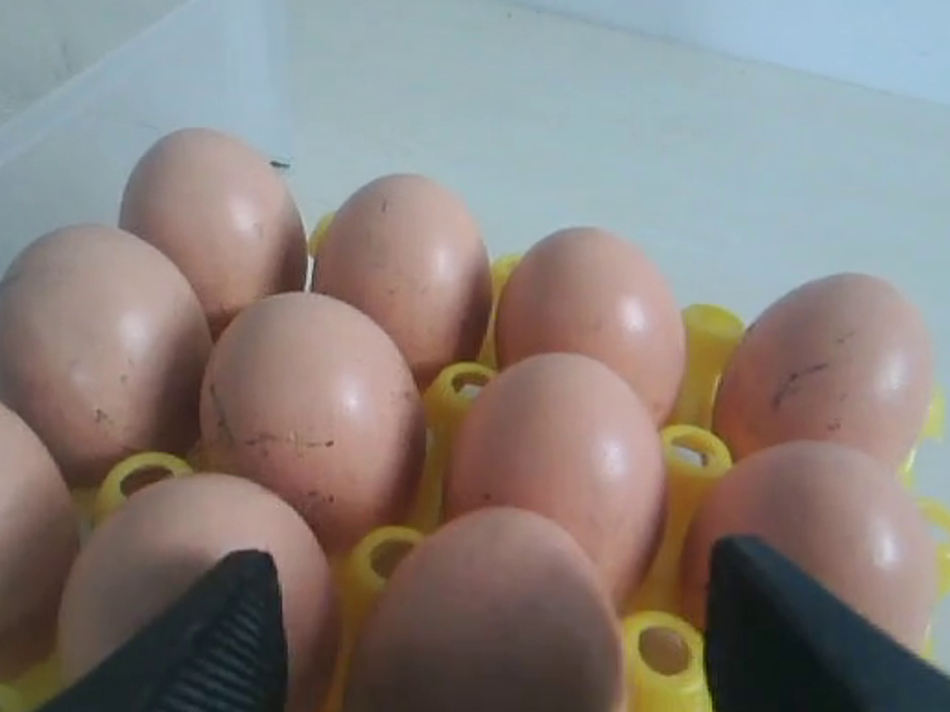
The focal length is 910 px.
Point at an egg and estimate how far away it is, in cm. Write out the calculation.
Position in the image: (484, 707)
Endpoints: (351, 671), (624, 671)
Size in the image = 624 - 351 = 273 px
True size: about 3.7 cm
Distance = focal length * true size / size in the image = 910 * 3.7 / 273 = 12.3 cm
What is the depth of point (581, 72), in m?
0.411
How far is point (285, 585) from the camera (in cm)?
13.3
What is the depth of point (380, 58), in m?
0.399
